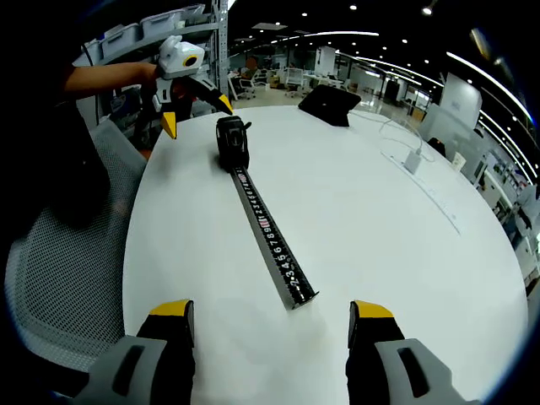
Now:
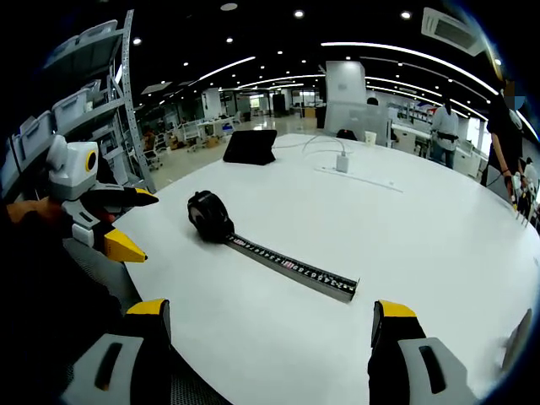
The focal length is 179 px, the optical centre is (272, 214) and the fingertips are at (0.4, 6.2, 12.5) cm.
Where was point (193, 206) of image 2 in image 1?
[219, 126]
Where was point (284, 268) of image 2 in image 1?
[257, 224]
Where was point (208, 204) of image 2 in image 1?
[228, 127]
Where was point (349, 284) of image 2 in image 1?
[305, 289]
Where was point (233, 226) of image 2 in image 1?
[248, 161]
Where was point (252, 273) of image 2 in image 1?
[228, 212]
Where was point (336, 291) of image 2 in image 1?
[284, 287]
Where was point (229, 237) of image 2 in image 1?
[238, 169]
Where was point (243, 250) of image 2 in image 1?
[239, 186]
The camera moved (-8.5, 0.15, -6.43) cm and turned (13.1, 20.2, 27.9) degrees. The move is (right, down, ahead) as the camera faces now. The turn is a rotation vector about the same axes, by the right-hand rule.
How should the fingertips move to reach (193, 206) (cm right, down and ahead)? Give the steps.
Match in image 1: (219, 126)
Lens distortion: too large to triangulate
Depth by eye ≈ 29.8 cm
Right of the camera ≈ -14.1 cm
Down from the camera ≈ -1.5 cm
From the fingertips = (right, down, depth) − fingertips = (-14.1, -1.5, 29.8) − (0.4, 6.2, 12.5) = (-14.5, -7.7, 17.3) cm
Would closing now pinch that exact spot? no
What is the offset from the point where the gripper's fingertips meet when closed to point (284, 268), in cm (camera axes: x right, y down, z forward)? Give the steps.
Match in image 1: (257, 224)
Lens distortion: small
Corrected for the turn = (257, 224) rotated by (-13.1, -20.2, -27.9) degrees = (207, 291)
Shift in x = 207 − 284 = -77 px
Pixels from centre = 207 − 272 = -65 px
Depth = (focal length × move right − pixels from centre × move ahead) / shift = (179 × (-8.5) − (-65) × (-6.43)) / (-77) = (-1521.5 − 417.95) / (-77) = -1939.45 / (-77) = 25.2 cm
Right of the camera ≈ 1.8 cm
Down from the camera ≈ 7.9 cm
From the fingertips = (right, down, depth) − fingertips = (1.8, 7.9, 25.2) − (0.4, 6.2, 12.5) = (1.4, 1.7, 12.7) cm
Would closing now pinch that exact spot? no
